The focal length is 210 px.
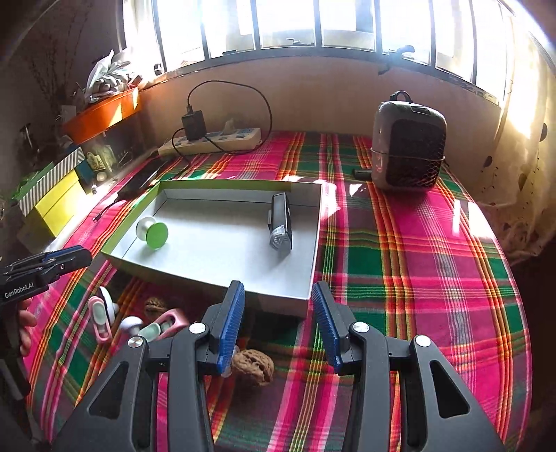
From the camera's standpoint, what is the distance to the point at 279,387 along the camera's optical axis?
12.9 cm

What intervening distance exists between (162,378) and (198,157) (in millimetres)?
423

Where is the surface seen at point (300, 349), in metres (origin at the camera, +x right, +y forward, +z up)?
(0.018, 0.149, -0.091)

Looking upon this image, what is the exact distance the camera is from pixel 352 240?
0.225 metres

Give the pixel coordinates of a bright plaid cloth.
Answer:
[417,250]

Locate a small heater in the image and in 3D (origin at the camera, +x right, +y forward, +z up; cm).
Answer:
(408,146), at (17.3, 22.4, 11.3)

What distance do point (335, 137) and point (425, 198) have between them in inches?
10.23

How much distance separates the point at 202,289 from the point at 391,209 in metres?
0.248

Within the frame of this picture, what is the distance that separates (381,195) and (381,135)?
88 mm

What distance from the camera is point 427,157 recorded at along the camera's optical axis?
22.6 centimetres

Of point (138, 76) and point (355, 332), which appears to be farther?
point (138, 76)

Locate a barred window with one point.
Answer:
[295,24]

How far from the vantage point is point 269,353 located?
0.491 feet

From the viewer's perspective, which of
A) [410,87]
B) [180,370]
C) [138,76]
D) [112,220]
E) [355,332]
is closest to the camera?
[180,370]

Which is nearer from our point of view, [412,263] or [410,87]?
[412,263]

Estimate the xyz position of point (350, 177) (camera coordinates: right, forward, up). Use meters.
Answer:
(0.118, 0.320, 0.089)

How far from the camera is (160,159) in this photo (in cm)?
43.7

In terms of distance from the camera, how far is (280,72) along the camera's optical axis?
393mm

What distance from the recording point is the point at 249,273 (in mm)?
205

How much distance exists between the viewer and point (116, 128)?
0.412m
